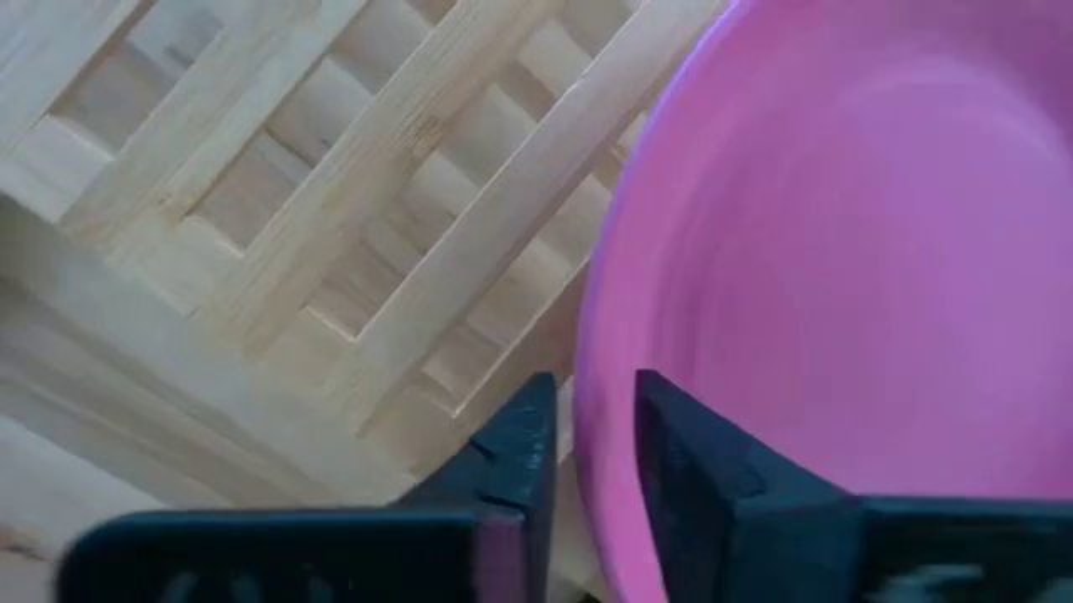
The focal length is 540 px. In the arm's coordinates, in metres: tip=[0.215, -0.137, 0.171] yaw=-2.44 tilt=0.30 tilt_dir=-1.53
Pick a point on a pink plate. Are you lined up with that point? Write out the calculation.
Pink plate: pixel (832, 267)
Spot straight below the gripper: (600, 394)
Offset right in the image ≈ 0.059 m
Offset up in the image ≈ 0.025 m
Image right, in the arm's axes = (cos(yaw), sin(yaw)) = (cos(-2.44), sin(-2.44)) = (-0.764, -0.645)
Image up, in the arm's axes = (-sin(yaw), cos(yaw)) = (0.645, -0.764)
Move = offset right · image right + offset up · image up = 0.059 · (-0.764, -0.645) + 0.025 · (0.645, -0.764) = (-0.029, -0.057) m
Goal = tip + move = (0.215, -0.137) + (-0.029, -0.057) = (0.186, -0.194) m
Length of the move = √((-0.029)² + (-0.057)²) = 0.064 m
Lined up (within 0.02 m)? 0.064 ≥ 0.02, so no
